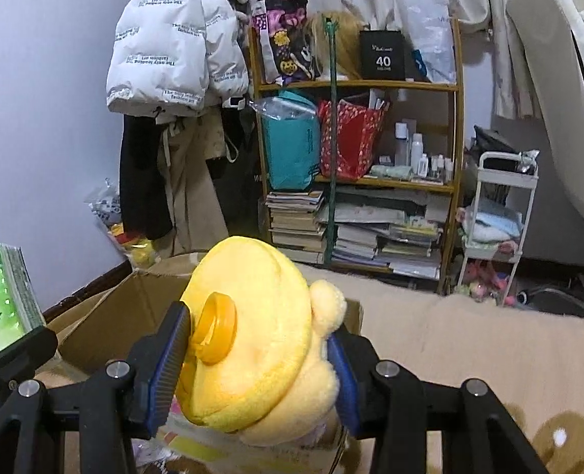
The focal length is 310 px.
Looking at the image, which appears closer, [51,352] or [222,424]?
[222,424]

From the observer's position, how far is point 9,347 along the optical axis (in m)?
0.09

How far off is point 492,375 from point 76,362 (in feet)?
1.50

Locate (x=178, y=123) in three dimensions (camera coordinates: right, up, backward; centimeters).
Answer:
(-38.0, 39.0, -97.0)

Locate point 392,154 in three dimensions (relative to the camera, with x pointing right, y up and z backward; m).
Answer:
(0.373, 0.298, -1.083)

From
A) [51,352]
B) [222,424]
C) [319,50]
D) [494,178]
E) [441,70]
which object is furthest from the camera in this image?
[319,50]

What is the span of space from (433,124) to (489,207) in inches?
15.35

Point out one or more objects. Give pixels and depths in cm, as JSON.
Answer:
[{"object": "yellow plush toy", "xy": [254, 339], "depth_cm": 9.4}]

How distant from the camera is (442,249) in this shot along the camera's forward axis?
104.4 cm

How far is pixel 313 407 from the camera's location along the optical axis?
0.273 ft

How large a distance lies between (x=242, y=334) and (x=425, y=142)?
118.9cm

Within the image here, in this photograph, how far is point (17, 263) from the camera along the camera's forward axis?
12.5cm

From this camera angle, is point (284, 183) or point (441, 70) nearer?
point (441, 70)

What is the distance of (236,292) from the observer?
11.0 centimetres

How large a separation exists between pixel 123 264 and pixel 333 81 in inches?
45.14

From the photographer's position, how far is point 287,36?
871 millimetres

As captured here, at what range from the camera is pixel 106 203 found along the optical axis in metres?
1.02

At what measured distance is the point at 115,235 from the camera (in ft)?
3.44
